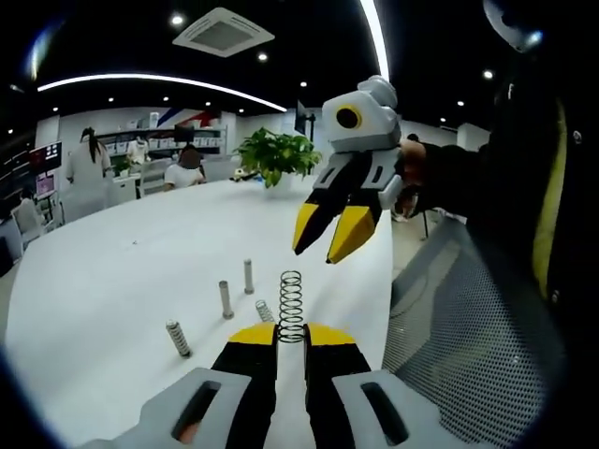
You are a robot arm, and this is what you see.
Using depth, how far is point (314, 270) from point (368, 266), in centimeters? 12.5 cm
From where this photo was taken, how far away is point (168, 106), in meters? 3.985 m
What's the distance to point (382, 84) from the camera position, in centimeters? 14.9 cm
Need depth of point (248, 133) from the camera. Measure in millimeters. 6106 mm
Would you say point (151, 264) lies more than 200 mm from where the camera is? yes
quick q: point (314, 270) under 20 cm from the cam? no
